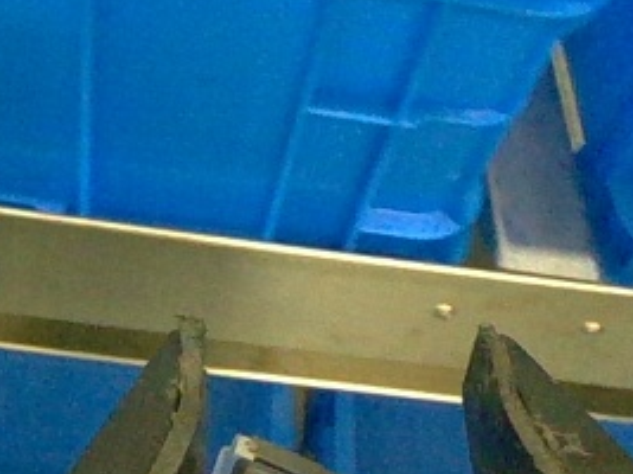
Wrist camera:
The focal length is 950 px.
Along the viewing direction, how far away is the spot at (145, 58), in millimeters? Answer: I'd estimate 265 millimeters.
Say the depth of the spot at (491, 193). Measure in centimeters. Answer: Roughly 36.8 centimeters from the viewpoint.
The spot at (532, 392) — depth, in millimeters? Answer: Approximately 89 millimeters.
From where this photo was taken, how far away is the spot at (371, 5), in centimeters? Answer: The camera is 25.1 centimeters from the spot at (371, 5).
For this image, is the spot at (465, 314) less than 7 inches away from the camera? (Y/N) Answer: N
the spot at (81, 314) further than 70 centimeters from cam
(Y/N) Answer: N
